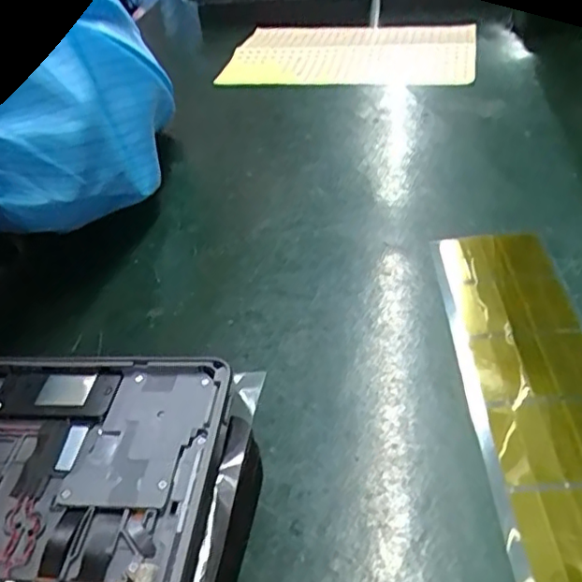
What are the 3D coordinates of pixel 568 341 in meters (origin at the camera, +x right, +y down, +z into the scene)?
(0.102, 0.019, 0.227)

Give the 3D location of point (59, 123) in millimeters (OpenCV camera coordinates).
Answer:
(-93, -67, 250)

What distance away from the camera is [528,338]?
23.1 cm

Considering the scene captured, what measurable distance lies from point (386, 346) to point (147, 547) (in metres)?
0.120

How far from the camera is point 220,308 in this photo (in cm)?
26.5

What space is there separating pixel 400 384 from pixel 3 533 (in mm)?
135

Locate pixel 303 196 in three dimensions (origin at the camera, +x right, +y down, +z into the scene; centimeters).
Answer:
(0.7, -5.1, 33.4)

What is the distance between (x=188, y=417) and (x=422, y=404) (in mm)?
83

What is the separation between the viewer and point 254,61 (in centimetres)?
50.1

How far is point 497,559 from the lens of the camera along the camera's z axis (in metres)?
0.169

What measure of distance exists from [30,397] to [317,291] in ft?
0.408

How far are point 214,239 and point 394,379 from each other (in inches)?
4.84

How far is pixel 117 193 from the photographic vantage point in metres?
0.289

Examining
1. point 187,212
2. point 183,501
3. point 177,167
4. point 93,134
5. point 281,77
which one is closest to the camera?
point 183,501

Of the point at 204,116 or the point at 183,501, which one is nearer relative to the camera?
the point at 183,501

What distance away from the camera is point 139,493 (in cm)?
16.7

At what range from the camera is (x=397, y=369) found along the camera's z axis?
0.231 meters

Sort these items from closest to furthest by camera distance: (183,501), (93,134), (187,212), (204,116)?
(183,501) → (93,134) → (187,212) → (204,116)

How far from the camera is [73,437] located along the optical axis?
0.609 feet

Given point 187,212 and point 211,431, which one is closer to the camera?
point 211,431

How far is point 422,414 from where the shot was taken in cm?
21.3

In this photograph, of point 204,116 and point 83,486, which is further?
point 204,116

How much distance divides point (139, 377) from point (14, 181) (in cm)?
10.0
